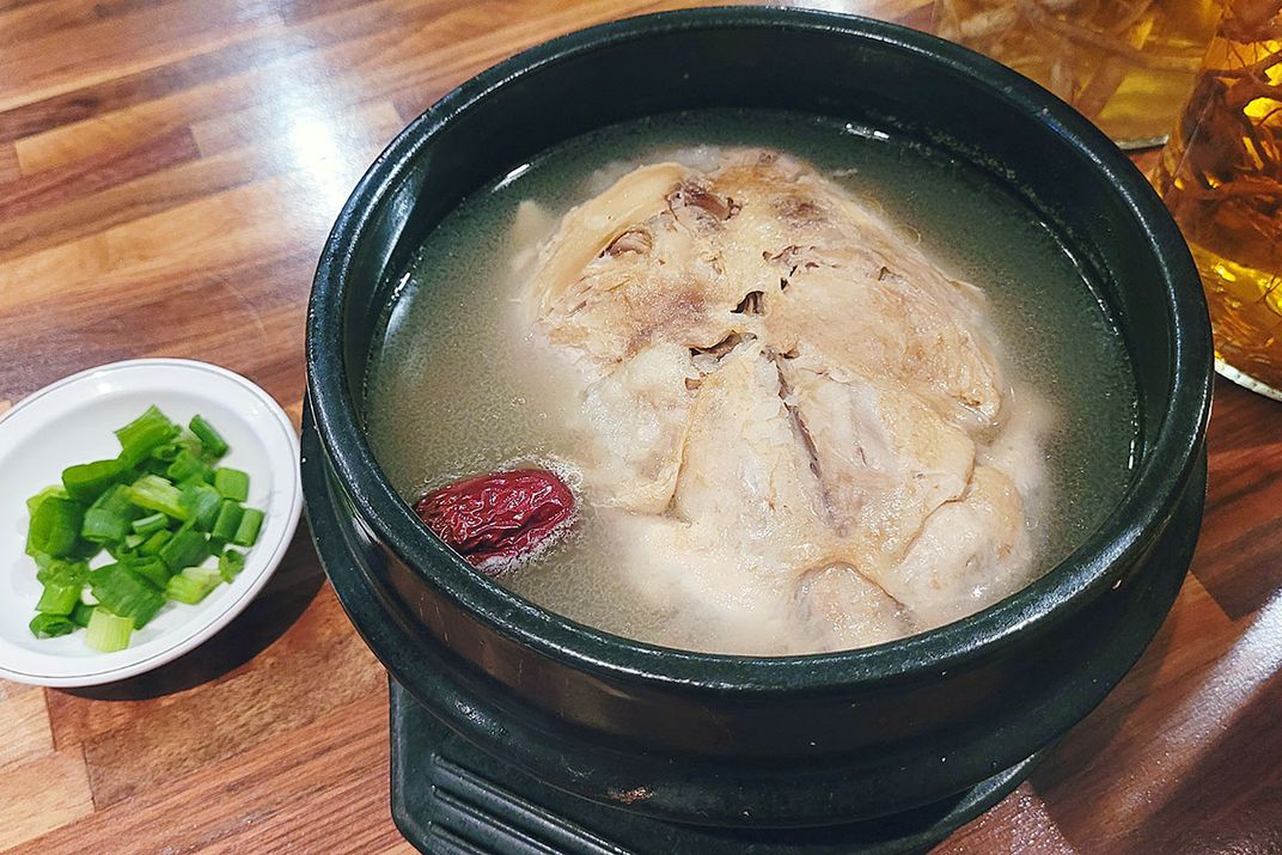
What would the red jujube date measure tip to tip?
0.029 meters
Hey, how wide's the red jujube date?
0.019 meters
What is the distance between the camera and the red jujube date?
0.346 meters
